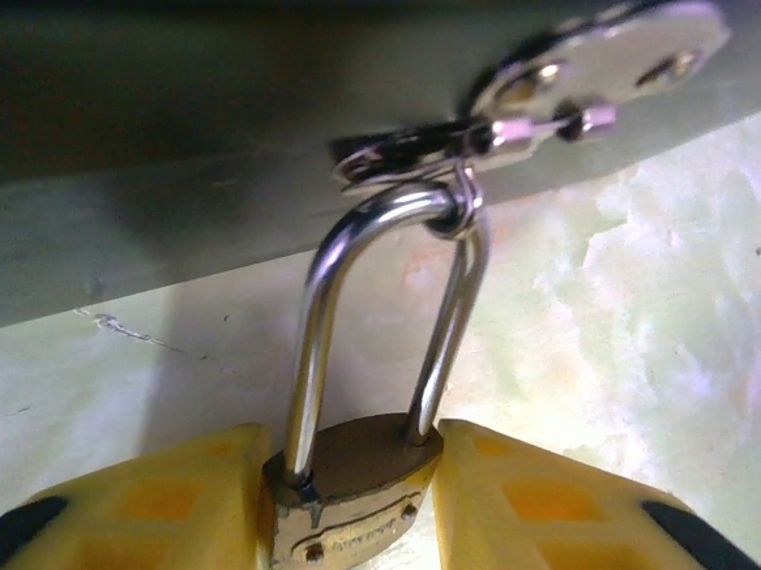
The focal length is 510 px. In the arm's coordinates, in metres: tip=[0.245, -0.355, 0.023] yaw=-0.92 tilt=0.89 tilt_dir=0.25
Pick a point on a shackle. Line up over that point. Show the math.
Shackle: pixel (449, 208)
Going straight down, the gripper lands at: (349, 416)
Offset right in the picture ~ -0.012 m (measured parallel to the ground, though from here the point appears right of the landing spot)
Offset up in the picture ~ 0.022 m
Picture right, in the arm's axes = (cos(yaw), sin(yaw)) = (cos(-0.92), sin(-0.92)) = (0.606, -0.796)
Picture up, in the arm's axes = (-sin(yaw), cos(yaw)) = (0.796, 0.606)
Move = offset right * picture right + offset up * picture up = -0.012 * (0.606, -0.796) + 0.022 * (0.796, 0.606) = (0.010, 0.023) m
New position = tip + move = (0.245, -0.355) + (0.010, 0.023) = (0.255, -0.332) m
Length of the move = sqrt(0.010**2 + 0.023**2) = 0.025 m
Lined up before moving (within 0.02 m)? 0.025 >= 0.02, so no
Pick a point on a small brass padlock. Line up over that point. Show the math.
Small brass padlock: pixel (336, 511)
Going straight down, the gripper lands at: (349, 416)
Offset right in the picture ~ -0.010 m
Offset up in the picture ~ -0.012 m
Picture right, in the arm's axes = (cos(yaw), sin(yaw)) = (cos(-0.92), sin(-0.92)) = (0.606, -0.796)
Picture up, in the arm's axes = (-sin(yaw), cos(yaw)) = (0.796, 0.606)
Move = offset right * picture right + offset up * picture up = -0.010 * (0.606, -0.796) + (-0.012) * (0.796, 0.606) = (-0.016, 0.001) m
New position = tip + move = (0.245, -0.355) + (-0.016, 0.001) = (0.229, -0.354) m
Length of the move = sqrt((-0.016)**2 + 0.001**2) = 0.016 m
Lined up before moving (within 0.02 m)? 0.016 < 0.02, so yes
